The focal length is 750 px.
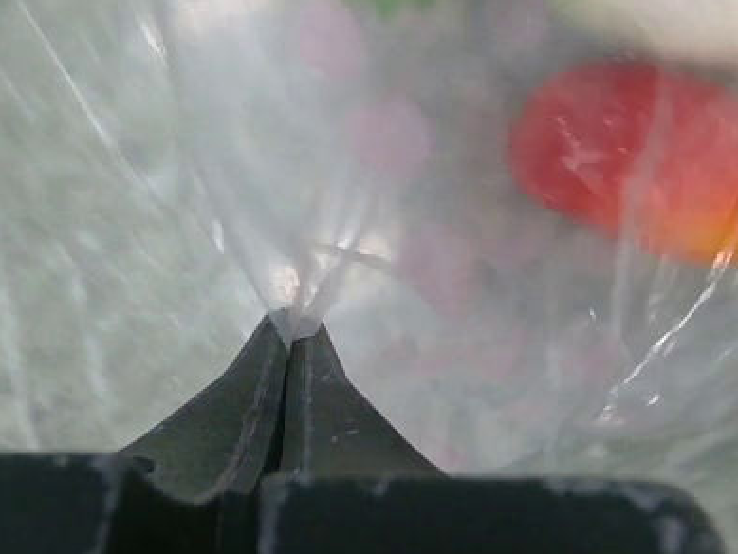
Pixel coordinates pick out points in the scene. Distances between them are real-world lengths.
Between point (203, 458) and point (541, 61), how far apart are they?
0.225 m

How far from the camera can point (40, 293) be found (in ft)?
1.026

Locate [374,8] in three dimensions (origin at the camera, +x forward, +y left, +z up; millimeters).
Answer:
(262, -2, 96)

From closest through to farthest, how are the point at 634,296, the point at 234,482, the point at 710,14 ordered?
the point at 234,482 < the point at 710,14 < the point at 634,296

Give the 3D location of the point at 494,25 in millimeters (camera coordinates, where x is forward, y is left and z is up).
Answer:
(262, -44, 89)

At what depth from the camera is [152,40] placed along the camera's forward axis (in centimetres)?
27.1

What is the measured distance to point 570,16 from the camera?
0.259 m

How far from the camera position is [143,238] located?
301 millimetres

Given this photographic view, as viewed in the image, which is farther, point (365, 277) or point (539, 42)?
point (365, 277)

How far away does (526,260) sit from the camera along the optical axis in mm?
294

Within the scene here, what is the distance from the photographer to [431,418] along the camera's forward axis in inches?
12.71

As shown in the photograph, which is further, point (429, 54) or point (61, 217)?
point (61, 217)

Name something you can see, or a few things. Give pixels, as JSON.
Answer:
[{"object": "film", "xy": [274, 192]}]

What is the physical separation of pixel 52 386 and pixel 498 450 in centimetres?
20.0

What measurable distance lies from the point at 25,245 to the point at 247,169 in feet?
0.337

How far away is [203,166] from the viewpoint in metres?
0.289

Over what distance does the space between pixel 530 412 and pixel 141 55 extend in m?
0.214

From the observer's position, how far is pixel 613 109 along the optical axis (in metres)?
0.268
